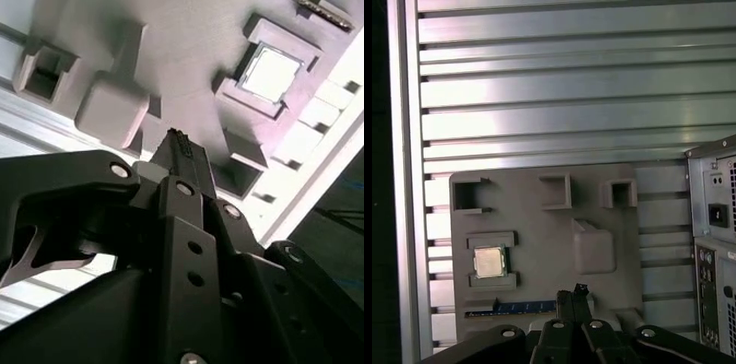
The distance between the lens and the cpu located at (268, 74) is 12.9 inches.
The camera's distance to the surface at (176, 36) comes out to 12.7 inches.
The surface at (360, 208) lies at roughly 58.5 inches from the camera.
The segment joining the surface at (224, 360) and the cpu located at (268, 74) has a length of 11.2 inches.
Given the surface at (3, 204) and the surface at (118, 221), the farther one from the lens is the surface at (118, 221).
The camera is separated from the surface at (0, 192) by 3.4 inches.
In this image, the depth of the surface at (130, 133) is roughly 8.2 inches.
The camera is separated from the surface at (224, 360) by 2.8 inches.
